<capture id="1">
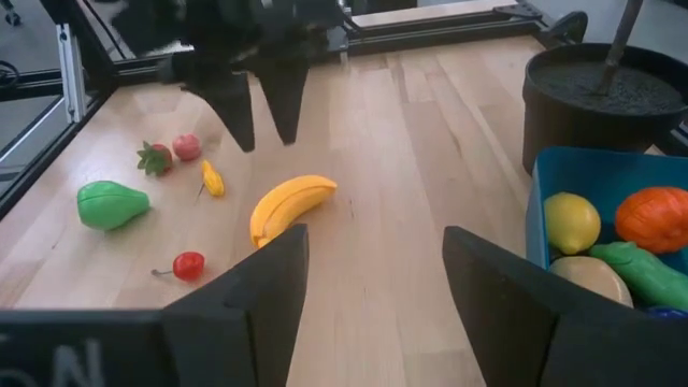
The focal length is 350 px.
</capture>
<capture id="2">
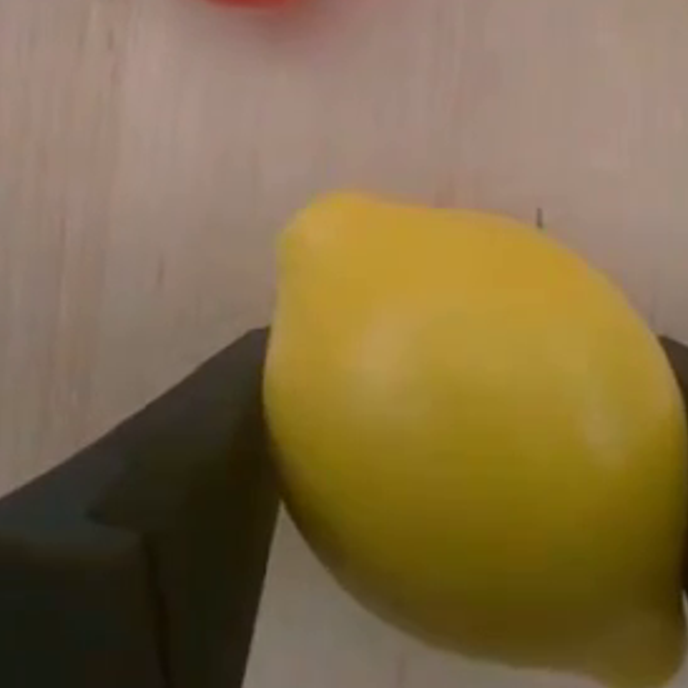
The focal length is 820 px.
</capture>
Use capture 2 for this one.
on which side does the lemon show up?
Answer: right
